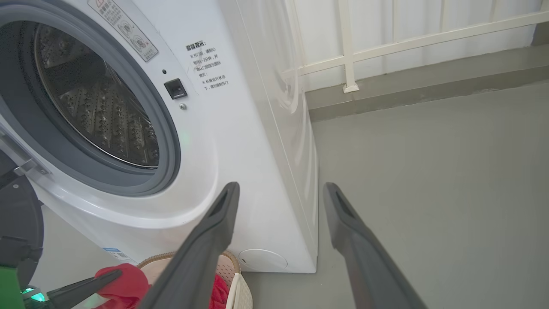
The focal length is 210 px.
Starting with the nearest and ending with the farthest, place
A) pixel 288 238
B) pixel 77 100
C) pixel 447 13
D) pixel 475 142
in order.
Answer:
pixel 288 238 → pixel 77 100 → pixel 475 142 → pixel 447 13

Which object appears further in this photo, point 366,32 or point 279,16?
point 366,32

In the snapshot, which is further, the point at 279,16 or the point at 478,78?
the point at 478,78

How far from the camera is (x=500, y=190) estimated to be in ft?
1.50

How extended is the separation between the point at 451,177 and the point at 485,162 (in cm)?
10.4

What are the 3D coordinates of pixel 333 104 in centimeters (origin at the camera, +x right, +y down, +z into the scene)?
(25.6, -20.9, 88.9)

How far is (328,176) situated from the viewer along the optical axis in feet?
2.19

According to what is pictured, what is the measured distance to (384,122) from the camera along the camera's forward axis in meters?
0.81

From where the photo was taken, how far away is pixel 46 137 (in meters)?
0.36

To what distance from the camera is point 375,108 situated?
870mm

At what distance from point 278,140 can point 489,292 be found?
1.450ft

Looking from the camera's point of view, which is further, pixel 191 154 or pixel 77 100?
pixel 77 100

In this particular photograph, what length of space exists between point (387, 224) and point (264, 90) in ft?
1.44

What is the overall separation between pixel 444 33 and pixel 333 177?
2.349ft

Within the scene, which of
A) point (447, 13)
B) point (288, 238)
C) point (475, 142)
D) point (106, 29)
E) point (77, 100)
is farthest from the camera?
point (447, 13)

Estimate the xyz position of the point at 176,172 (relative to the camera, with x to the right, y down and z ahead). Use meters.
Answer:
(-0.156, 0.030, 0.334)

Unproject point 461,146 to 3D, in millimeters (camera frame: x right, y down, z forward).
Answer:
(556, -24, 602)

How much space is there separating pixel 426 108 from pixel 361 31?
393mm

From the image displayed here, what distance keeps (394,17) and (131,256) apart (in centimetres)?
115.0

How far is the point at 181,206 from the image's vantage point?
38.3cm

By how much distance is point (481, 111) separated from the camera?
68.7cm

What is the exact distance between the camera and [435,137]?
66.1 cm

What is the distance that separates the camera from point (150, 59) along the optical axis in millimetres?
224
